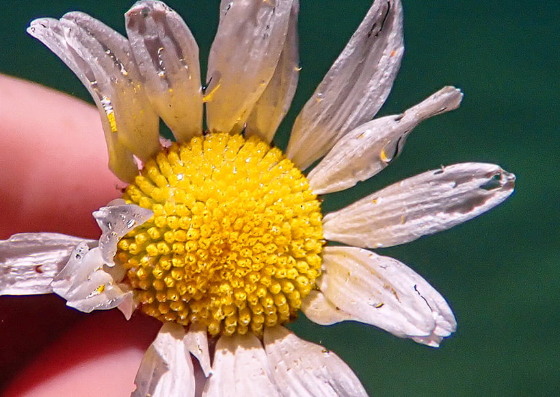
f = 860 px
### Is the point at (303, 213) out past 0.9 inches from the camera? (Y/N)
Y

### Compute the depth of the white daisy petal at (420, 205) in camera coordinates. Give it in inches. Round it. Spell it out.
two inches

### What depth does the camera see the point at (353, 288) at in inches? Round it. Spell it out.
two inches

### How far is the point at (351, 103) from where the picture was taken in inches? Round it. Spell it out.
two inches

